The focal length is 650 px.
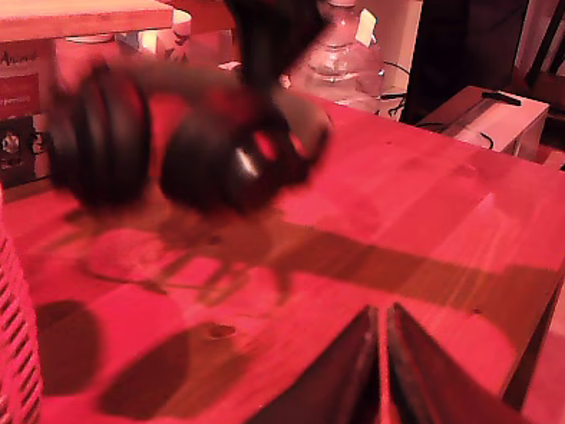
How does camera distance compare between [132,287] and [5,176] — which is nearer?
[132,287]

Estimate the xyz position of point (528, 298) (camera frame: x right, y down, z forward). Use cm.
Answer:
(17.7, 6.3, 45.4)

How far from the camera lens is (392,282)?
45.4cm

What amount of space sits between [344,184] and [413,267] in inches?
5.62

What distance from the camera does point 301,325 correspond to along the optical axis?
1.315 feet

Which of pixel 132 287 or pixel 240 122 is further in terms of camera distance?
pixel 132 287

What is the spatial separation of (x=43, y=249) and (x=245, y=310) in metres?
0.146

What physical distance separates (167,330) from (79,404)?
6.7 cm

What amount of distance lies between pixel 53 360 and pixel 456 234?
31.8cm

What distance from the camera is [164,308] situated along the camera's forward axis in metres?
0.406

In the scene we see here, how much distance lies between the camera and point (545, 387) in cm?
130.1

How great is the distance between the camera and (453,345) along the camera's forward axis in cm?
39.8

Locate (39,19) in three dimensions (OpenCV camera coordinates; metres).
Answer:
(-0.160, -0.129, 0.455)

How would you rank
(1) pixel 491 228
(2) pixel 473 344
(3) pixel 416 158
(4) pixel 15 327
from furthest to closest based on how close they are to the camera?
1. (3) pixel 416 158
2. (1) pixel 491 228
3. (2) pixel 473 344
4. (4) pixel 15 327

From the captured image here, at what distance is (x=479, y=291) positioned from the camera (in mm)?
456

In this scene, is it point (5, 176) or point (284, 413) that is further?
point (5, 176)

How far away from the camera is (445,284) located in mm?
459

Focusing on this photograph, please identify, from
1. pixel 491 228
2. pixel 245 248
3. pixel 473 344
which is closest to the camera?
pixel 473 344

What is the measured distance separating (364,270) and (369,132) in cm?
29.5

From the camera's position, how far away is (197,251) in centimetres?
46.8

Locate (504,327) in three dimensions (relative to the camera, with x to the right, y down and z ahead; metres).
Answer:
(0.147, 0.077, 0.421)

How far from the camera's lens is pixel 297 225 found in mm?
514

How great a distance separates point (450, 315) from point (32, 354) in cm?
26.6
